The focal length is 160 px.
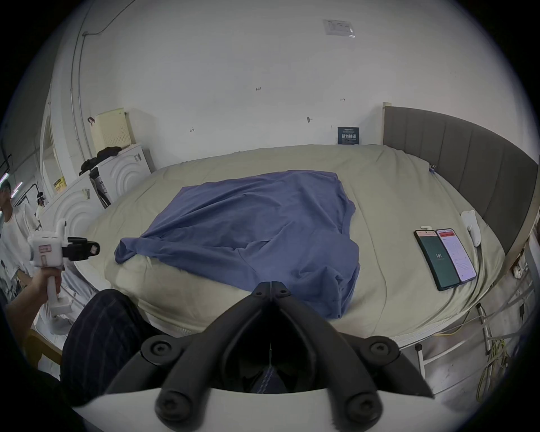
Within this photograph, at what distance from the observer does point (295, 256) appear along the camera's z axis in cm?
28.6

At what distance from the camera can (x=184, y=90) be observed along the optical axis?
95.4 centimetres

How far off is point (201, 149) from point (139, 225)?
1.02 meters

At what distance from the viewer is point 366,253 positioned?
274mm

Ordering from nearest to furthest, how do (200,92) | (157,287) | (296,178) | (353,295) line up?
(353,295)
(157,287)
(296,178)
(200,92)

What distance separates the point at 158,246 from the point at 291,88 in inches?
48.46

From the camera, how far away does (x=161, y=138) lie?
1.23m

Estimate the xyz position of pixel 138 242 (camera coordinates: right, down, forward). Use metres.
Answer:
(-0.385, 0.077, 0.360)

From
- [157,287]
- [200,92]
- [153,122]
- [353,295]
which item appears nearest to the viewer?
[353,295]

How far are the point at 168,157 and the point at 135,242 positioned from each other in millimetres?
1356

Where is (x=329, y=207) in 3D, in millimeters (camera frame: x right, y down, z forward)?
(148, -22, 383)

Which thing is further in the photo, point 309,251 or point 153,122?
point 153,122

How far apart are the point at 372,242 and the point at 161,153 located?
6.059 feet

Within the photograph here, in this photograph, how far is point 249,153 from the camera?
103.8 cm

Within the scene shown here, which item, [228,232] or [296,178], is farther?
[296,178]

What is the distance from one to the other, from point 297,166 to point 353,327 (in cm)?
62.8

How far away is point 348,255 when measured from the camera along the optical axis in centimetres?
26.5

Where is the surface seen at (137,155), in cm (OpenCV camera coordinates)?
(-129.3, -59.7, 113.3)

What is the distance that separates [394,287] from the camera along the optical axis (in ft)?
0.67

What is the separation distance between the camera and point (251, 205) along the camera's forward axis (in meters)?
0.45

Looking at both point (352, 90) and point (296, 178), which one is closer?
point (296, 178)

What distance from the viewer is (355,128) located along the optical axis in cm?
100.0

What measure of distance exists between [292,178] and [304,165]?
0.672ft
